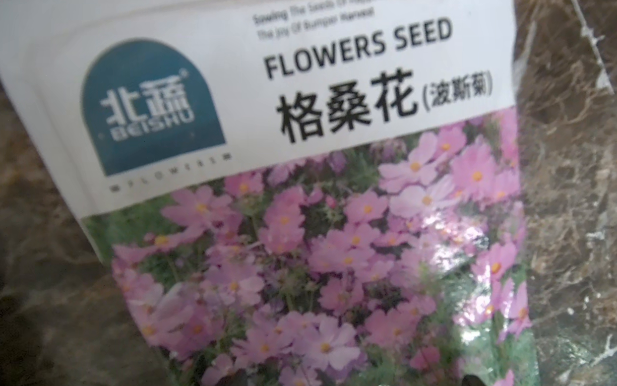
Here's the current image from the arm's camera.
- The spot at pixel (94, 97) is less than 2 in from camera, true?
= no
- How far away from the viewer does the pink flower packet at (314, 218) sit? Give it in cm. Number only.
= 8.4
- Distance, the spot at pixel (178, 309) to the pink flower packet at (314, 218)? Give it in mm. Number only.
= 41
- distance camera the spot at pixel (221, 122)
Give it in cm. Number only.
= 7.8
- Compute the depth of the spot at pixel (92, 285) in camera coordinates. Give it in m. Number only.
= 0.087
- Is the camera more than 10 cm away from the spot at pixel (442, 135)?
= no
